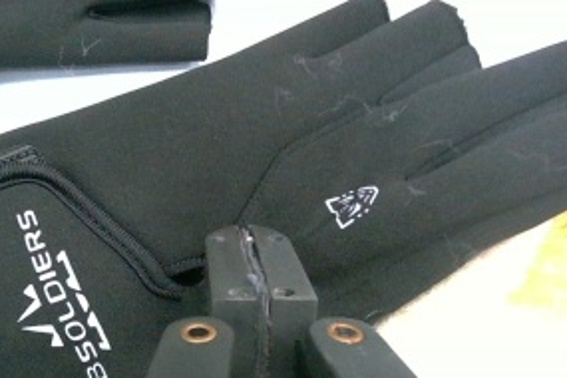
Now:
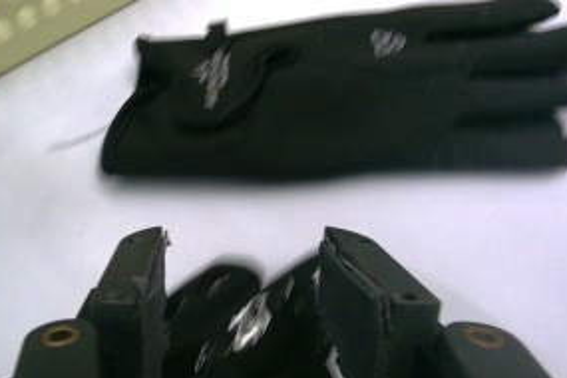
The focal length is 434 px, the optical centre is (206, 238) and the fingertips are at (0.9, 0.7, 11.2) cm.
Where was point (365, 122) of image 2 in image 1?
out of view
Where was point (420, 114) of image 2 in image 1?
[47, 2]
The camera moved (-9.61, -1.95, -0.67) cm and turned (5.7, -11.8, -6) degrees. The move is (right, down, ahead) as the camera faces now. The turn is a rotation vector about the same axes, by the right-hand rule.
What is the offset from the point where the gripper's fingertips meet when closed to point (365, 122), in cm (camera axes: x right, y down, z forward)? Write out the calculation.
In image 1: out of view, so can't triangulate
Depth ≈ 16.5 cm
Right of the camera = (x - centre x) · depth / focal length = (365 - 206) · 16.5 / 434 = 6.0 cm
Down from the camera = (y - centre y) · depth / focal length = (122 - 238) · 16.5 / 434 = -4.4 cm
Offset = (right, down, depth) - fingertips = (6.0, -4.4, 16.5) - (0.9, 0.7, 11.2) = (5.1, -5.1, 5.3) cm
Between the fingers? no
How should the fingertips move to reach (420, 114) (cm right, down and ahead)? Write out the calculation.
In image 1: (47, 2)
Lens distortion: small
With the camera's turn undone = (47, 2) rotated by (-5.7, 11.8, 6) degrees = (168, 55)
Parallax in x = 168 - 420 = -252 px
Pixels from centre = 168 - 206 = -38 px
Depth = (focal length · move right - pixels from centre · move ahead) / parallax = (434 · (-9.61) - (-38) · (-0.67)) / (-252) = (-4170.74 - 25.46) / (-252) = -4196.2 / (-252) = 16.7 cm
Right of the camera = (x - centre x) · depth / focal length = (420 - 206) · 16.7 / 434 = 8.2 cm
Down from the camera = (y - centre y) · depth / focal length = (114 - 238) · 16.7 / 434 = -4.8 cm
Offset = (right, down, depth) - fingertips = (8.2, -4.8, 16.7) - (0.9, 0.7, 11.2) = (7.3, -5.5, 5.5) cm
Between the fingers? no
